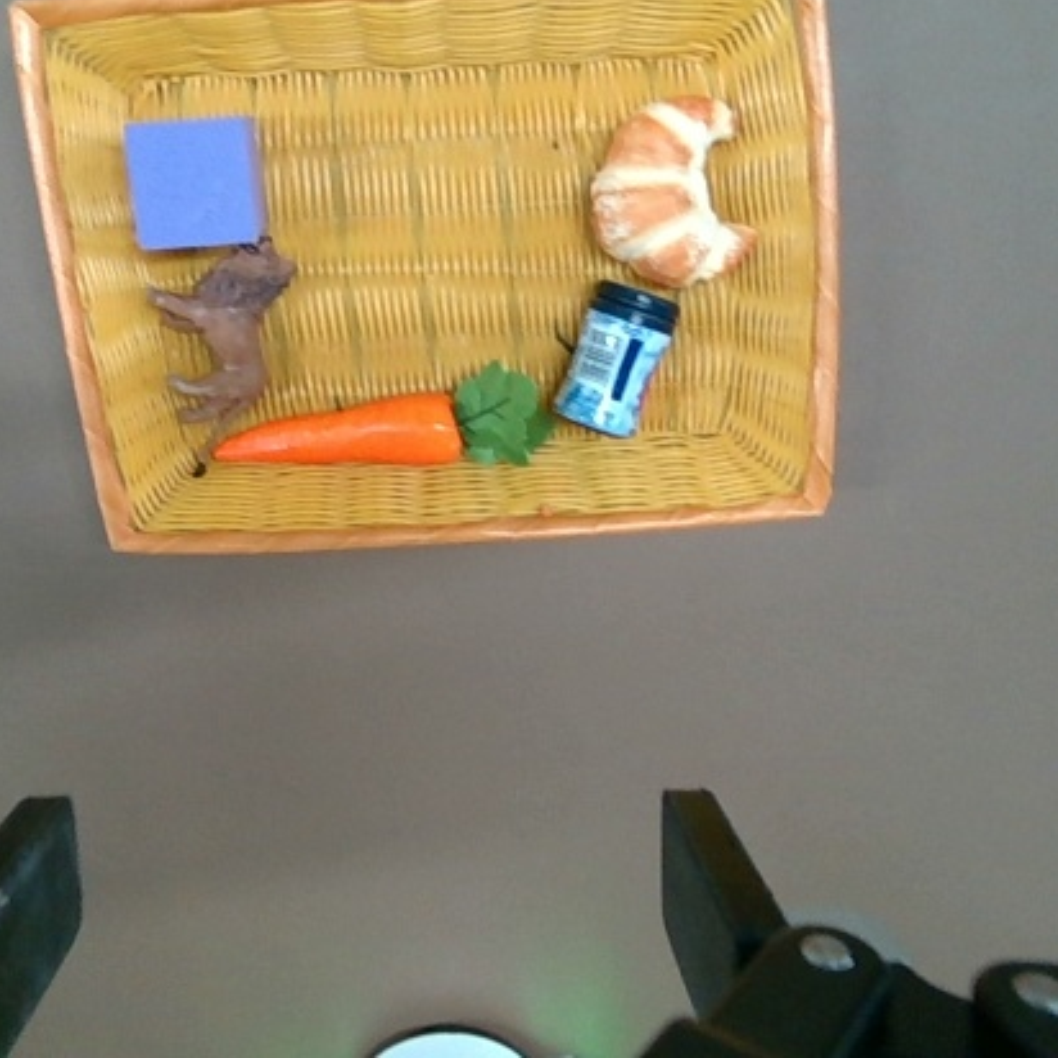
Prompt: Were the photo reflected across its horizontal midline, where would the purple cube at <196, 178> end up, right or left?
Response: left

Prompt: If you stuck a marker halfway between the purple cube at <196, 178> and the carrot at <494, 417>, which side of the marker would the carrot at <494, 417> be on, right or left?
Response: right

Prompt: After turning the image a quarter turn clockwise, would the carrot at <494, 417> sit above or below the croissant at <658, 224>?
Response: above

